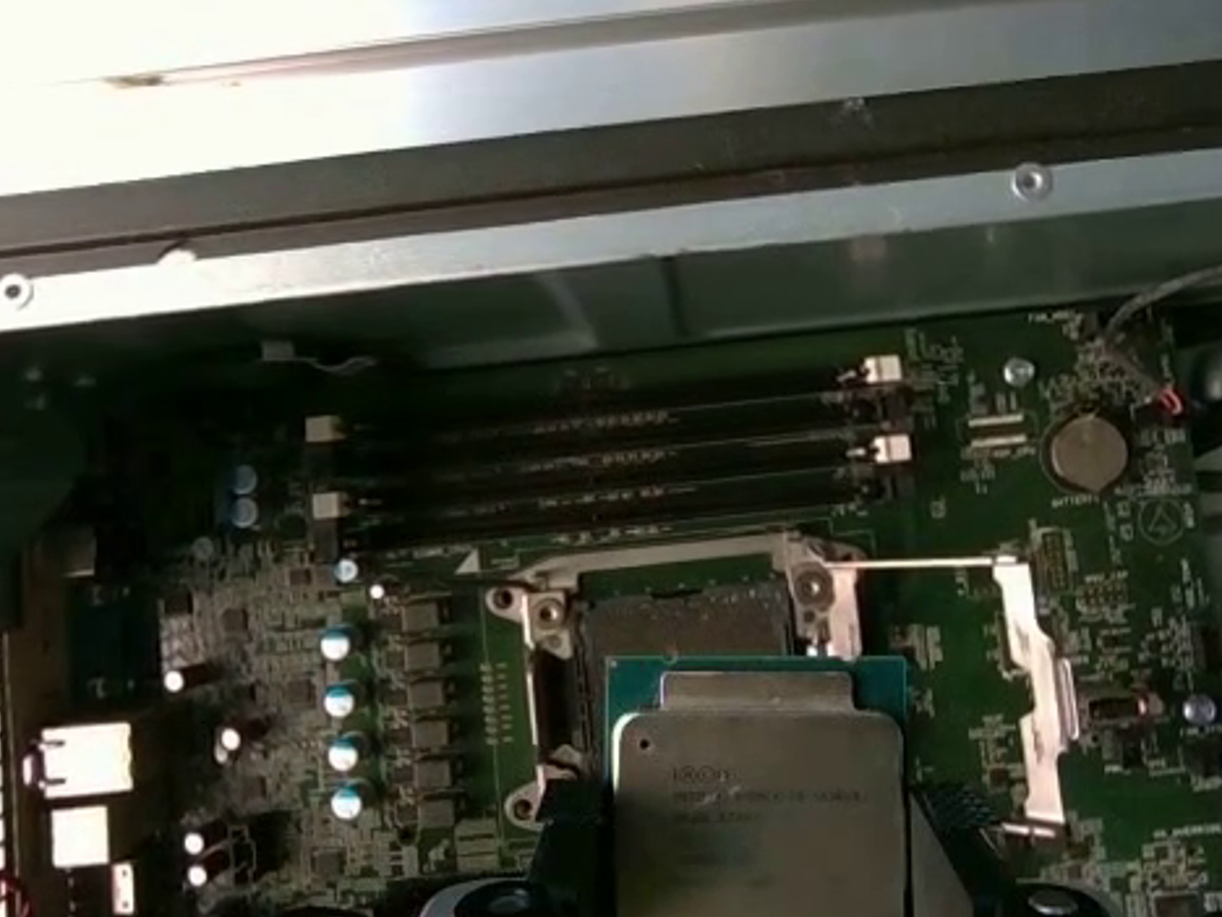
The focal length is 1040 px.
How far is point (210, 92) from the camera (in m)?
0.32
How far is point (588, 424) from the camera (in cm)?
28.4
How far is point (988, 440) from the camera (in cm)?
28.1
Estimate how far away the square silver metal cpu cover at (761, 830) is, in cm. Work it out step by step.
Actual span ≈ 4.1 cm
Opposite edges: (614, 830), (904, 830)
Span in the image = 904 − 614 = 290 px
Distance = focal length × actual span / span in the image = 1040 × 4.1 / 290 = 14.7 cm
